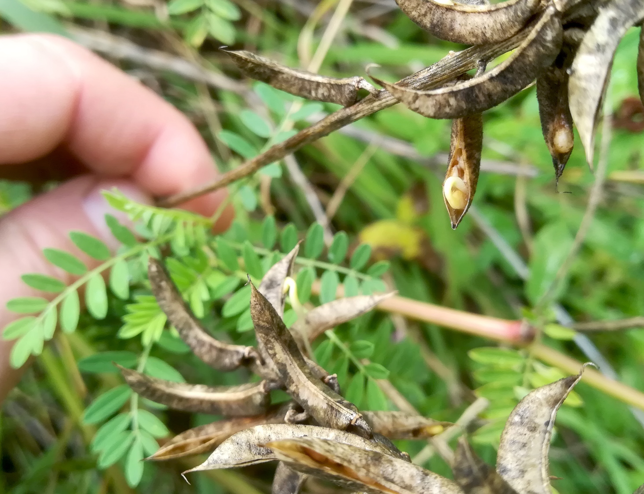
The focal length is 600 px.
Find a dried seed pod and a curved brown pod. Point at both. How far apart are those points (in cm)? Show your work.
Dried seed pod: pixel (267, 433), depth ≈ 10.1 cm
Curved brown pod: pixel (492, 79), depth ≈ 9.3 cm
Difference across the image ≈ 6.7 cm
Depth difference = 10.1 - 9.3 = 0.8 cm
Distance = √(difference across the image² + depth difference²) = √(6.7² + 0.8²) = 6.7 cm
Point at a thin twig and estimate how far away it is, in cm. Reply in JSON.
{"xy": [358, 112], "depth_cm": 11.6}
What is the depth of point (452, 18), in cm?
9.8
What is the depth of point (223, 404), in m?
0.121
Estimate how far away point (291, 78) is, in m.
0.117
